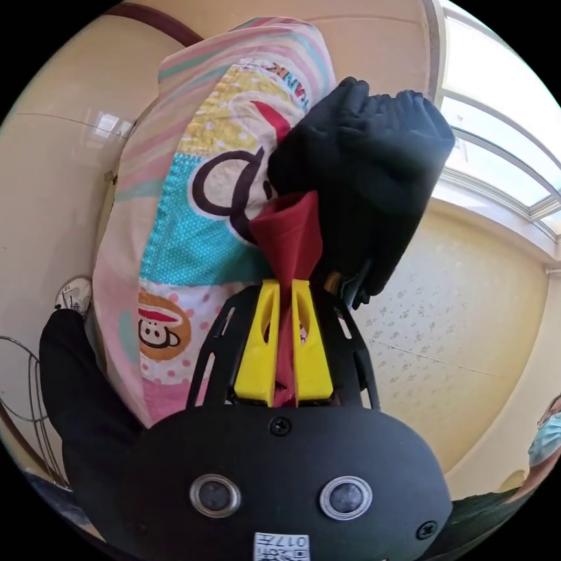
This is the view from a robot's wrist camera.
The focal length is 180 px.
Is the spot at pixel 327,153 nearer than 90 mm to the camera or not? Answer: nope
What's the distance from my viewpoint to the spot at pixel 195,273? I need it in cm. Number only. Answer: 15.8
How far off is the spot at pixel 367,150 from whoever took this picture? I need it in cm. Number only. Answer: 14.1
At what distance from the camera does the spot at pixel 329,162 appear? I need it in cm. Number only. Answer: 16.2
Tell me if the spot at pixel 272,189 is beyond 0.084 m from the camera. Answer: yep
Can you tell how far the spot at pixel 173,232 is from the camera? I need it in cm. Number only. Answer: 13.8
